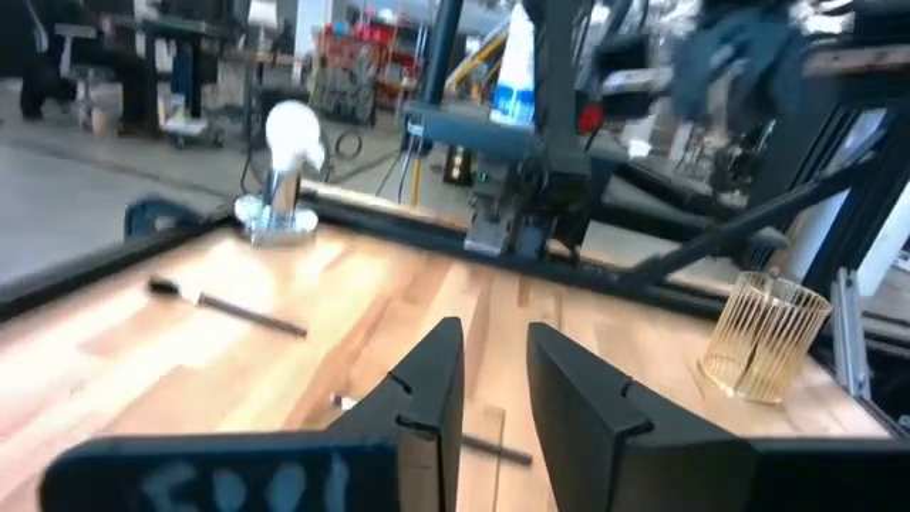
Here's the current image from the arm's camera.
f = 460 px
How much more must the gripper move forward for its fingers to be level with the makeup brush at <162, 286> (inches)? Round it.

Something like 11 in.

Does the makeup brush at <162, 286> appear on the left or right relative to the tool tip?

Left, I think.

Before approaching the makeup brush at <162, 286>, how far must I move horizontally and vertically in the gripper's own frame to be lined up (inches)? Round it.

Move 11 in to the left and 4 in down.

